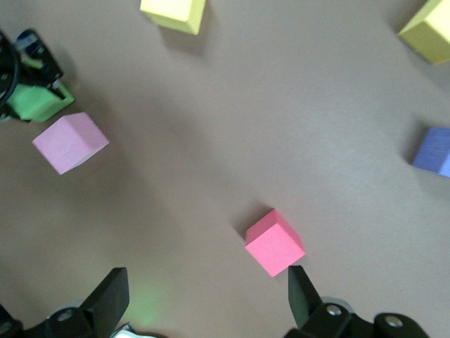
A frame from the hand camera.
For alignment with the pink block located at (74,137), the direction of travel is left.
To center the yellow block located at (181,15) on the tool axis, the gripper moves 43 millimetres left and 230 millimetres up.
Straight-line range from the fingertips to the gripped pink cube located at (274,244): 231 millimetres.
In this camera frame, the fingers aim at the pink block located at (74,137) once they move up.
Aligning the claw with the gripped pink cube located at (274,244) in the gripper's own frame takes 79 millimetres right and 68 millimetres down.
